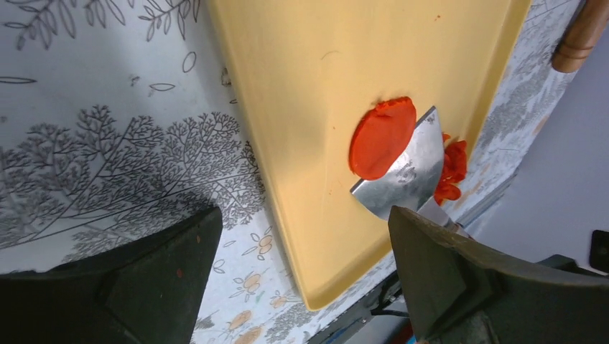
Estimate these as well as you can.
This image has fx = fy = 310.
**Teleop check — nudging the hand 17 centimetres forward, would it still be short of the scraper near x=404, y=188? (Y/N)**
N

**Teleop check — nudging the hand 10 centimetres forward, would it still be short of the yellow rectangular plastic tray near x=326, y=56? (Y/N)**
N

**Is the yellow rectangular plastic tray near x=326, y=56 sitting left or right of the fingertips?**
The answer is right.

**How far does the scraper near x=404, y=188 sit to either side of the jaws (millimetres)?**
Close to 82 millimetres to the right.

